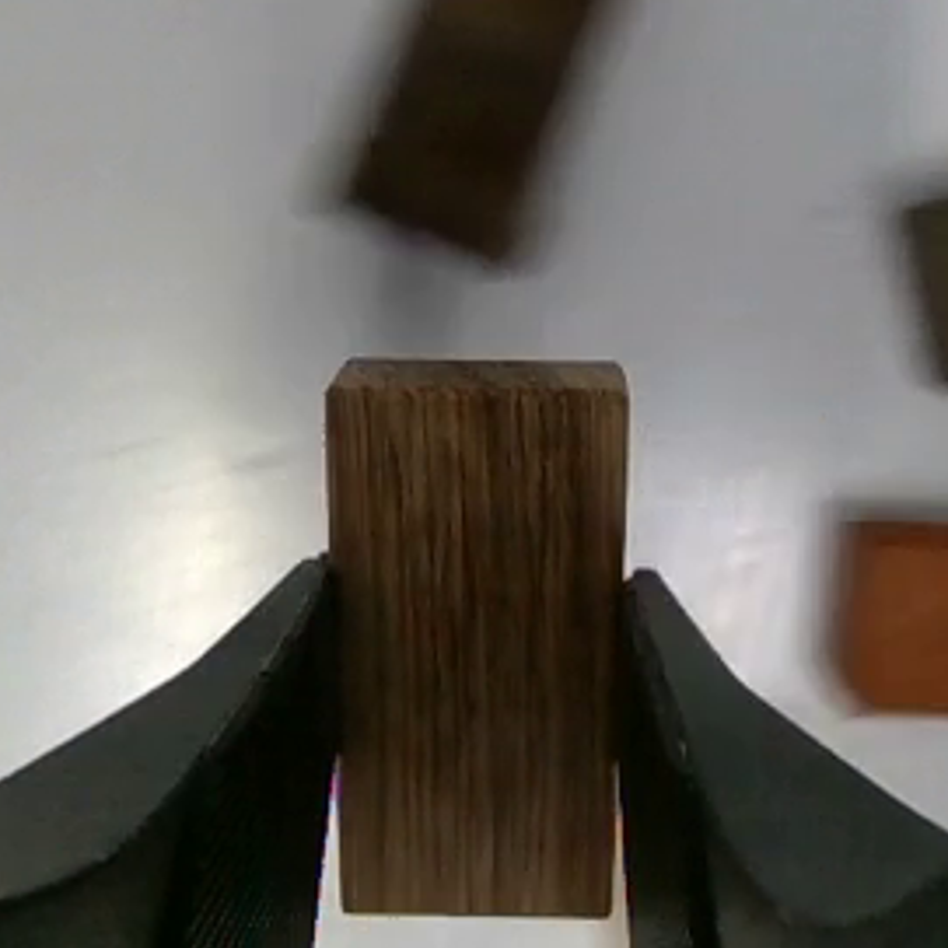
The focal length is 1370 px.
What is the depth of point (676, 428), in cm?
22.0
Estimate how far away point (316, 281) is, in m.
0.211
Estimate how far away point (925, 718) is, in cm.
23.2
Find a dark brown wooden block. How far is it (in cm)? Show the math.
Pixel: (474, 474)
Edge pixels: (469, 911), (478, 365)
Span in pixels = √((478 − 469)² + (911 − 365)²) = 546 px
Real span ≈ 5.8 cm
Depth = focal length × real span / span in pixels = 1370 × 5.8 / 546 = 14.6 cm
